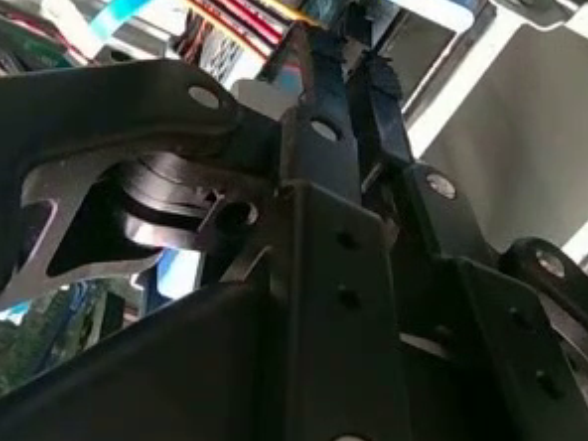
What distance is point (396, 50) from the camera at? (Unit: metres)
Approx. 0.159m
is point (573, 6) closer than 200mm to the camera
Yes
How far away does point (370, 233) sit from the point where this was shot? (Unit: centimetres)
Approx. 9.6cm
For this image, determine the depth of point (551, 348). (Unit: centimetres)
Approx. 9.5cm
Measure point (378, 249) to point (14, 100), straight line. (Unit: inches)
Approx. 1.8in
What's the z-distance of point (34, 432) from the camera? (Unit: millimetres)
Approx. 65mm
